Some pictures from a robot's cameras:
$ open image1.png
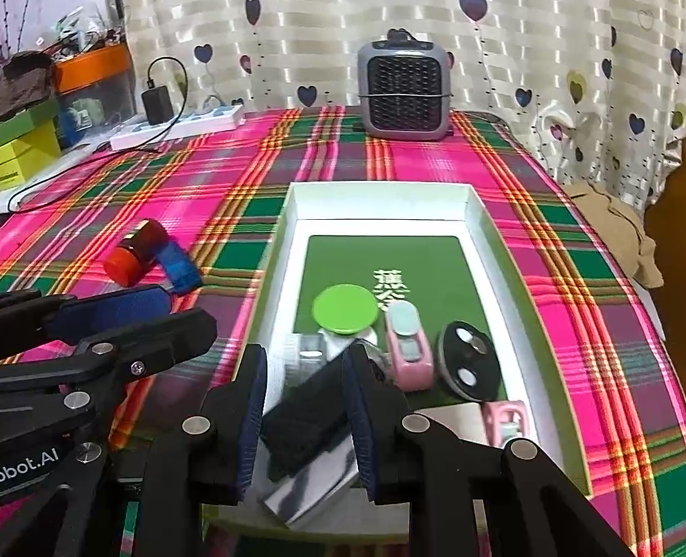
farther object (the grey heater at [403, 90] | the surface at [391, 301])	grey heater at [403, 90]
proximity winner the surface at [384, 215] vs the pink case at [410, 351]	pink case at [410, 351]
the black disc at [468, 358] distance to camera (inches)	6.5
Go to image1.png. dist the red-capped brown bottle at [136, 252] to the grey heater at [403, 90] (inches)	14.0
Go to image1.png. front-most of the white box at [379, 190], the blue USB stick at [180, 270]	blue USB stick
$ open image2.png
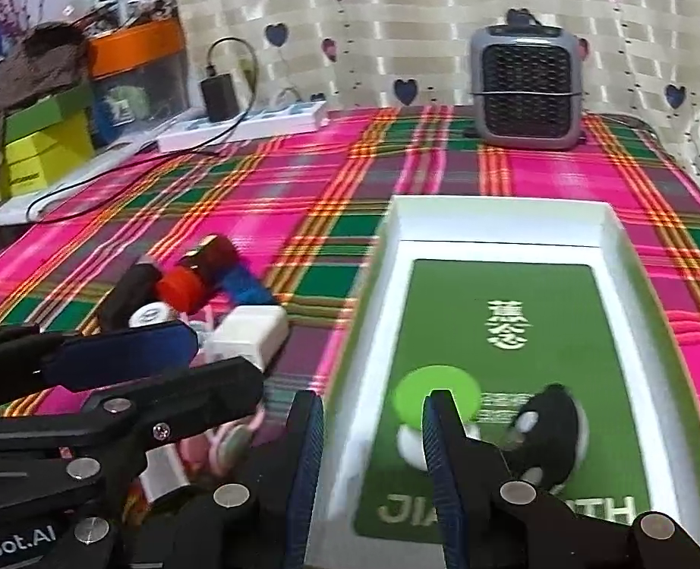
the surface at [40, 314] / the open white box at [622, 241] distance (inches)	16.9
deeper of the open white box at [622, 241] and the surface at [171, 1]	surface at [171, 1]
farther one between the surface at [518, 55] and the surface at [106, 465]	surface at [518, 55]
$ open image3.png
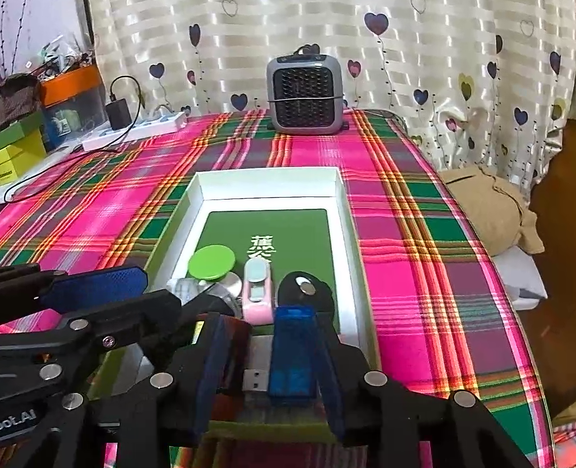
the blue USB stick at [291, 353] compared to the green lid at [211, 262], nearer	blue USB stick
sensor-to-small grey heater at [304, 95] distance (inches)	17.1
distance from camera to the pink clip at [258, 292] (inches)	7.6
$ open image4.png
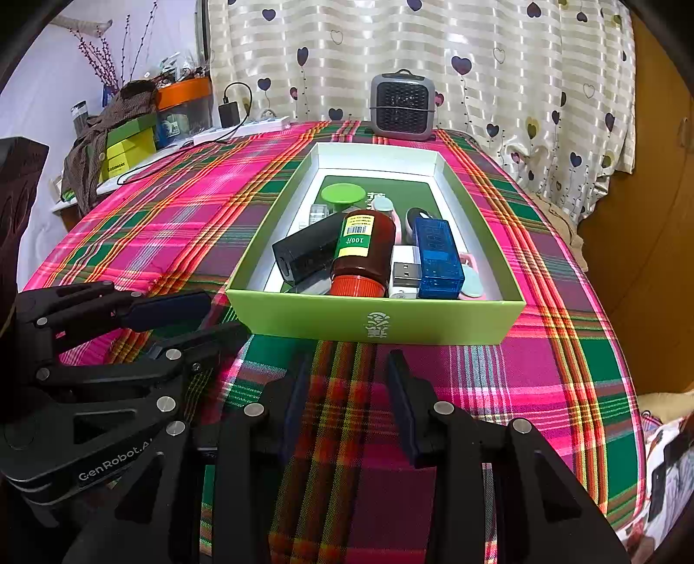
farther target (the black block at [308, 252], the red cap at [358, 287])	black block
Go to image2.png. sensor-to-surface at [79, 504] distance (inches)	2.8
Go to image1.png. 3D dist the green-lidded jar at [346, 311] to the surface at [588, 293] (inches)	7.2
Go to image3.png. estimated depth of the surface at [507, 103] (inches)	24.9
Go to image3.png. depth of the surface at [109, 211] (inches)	13.2
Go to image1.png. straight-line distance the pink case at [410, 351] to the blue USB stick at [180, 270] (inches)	6.5
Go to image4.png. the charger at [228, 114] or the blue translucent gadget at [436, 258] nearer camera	blue translucent gadget
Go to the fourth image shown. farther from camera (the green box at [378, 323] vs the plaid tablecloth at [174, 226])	plaid tablecloth
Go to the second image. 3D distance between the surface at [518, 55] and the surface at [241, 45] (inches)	22.7
